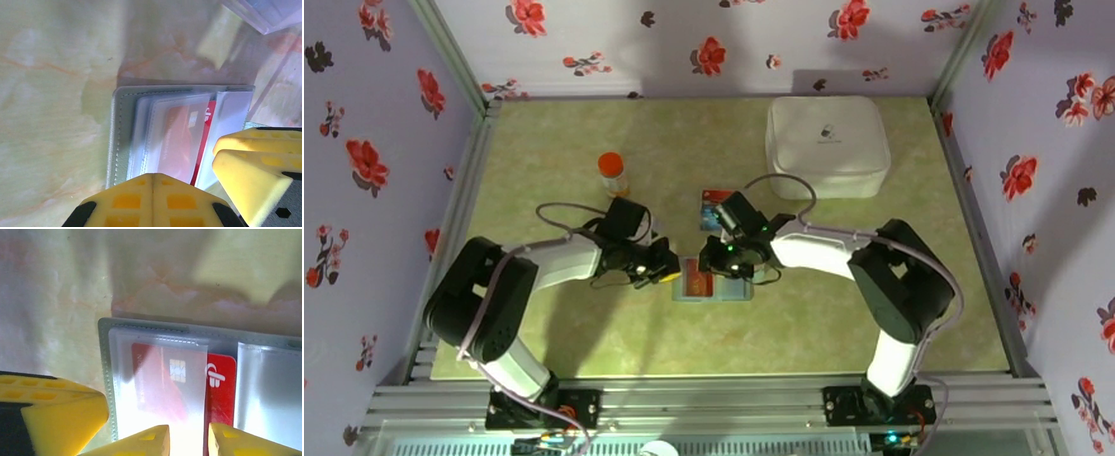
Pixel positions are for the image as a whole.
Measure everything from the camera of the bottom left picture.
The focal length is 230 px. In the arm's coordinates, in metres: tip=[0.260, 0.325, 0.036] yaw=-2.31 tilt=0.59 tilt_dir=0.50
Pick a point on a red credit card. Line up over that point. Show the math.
Red credit card: at (222, 376)
Going straight down, the gripper lands at: (204, 419)
Gap right in the image ≈ 0.008 m
Gap up in the image ≈ 0.022 m
Image right, in the arm's axes = (cos(yaw), sin(yaw)) = (cos(-2.31), sin(-2.31)) = (-0.674, -0.739)
Image up, in the arm's axes = (-sin(yaw), cos(yaw)) = (0.739, -0.674)
Move = gap right · image right + gap up · image up = 0.008 · (-0.674, -0.739) + 0.022 · (0.739, -0.674) = (0.011, -0.021) m
New position = tip + move = (0.260, 0.325) + (0.011, -0.021) = (0.271, 0.304) m
Distance to move = √(0.011² + (-0.021)²) = 0.024 m
Lined up before the move (within 0.02 m)? 0.024 ≥ 0.02, so no
